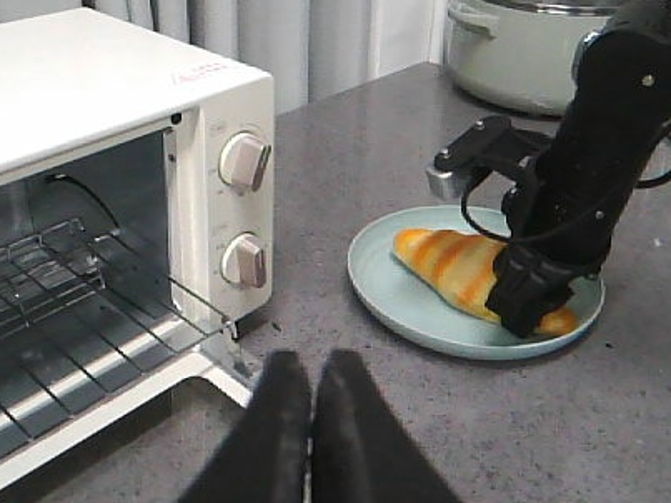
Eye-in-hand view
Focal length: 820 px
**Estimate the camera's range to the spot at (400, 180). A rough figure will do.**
It's 0.81 m away.

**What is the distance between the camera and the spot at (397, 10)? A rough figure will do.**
Close to 1.06 m.

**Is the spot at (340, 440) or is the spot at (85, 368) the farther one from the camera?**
The spot at (85, 368), by depth.

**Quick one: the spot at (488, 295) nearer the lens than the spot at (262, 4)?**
yes

